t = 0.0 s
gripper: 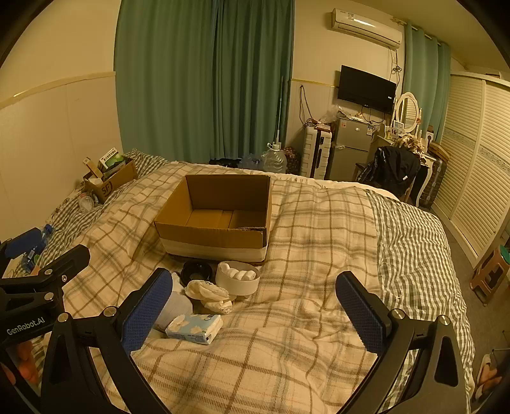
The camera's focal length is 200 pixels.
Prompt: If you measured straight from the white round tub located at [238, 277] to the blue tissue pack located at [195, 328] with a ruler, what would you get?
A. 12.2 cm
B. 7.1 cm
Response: A

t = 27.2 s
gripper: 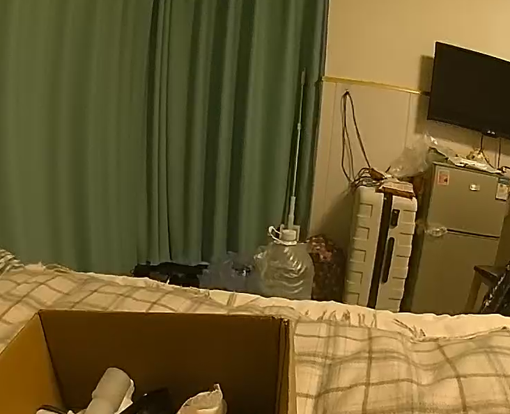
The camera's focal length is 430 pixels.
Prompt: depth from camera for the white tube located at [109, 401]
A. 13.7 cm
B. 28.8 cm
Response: B

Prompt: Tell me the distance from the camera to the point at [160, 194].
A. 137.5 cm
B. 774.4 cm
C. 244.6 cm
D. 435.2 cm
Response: C

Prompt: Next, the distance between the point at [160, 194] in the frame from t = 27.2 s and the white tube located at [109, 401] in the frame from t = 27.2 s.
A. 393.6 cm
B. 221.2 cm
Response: B

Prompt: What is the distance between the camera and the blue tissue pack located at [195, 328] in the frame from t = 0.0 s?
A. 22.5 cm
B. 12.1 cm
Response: A

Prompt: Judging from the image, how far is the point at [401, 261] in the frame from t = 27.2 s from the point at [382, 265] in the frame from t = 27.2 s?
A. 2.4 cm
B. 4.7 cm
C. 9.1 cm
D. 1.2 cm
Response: C

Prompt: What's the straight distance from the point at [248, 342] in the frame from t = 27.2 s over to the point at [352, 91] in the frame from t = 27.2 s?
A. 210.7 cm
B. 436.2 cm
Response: A

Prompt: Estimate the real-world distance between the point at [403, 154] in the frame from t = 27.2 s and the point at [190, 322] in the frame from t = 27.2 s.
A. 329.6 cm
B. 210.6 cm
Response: B

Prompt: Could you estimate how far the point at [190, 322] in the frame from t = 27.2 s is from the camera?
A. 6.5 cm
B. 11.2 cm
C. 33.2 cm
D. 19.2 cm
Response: C

